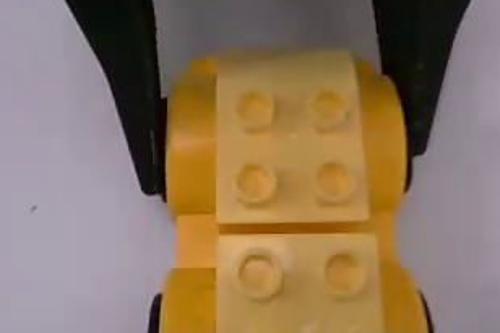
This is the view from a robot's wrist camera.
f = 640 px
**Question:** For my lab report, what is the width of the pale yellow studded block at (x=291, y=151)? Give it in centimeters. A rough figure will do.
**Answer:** Around 3 cm across.

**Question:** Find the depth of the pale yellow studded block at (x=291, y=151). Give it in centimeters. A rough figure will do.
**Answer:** I'd estimate 13 cm.

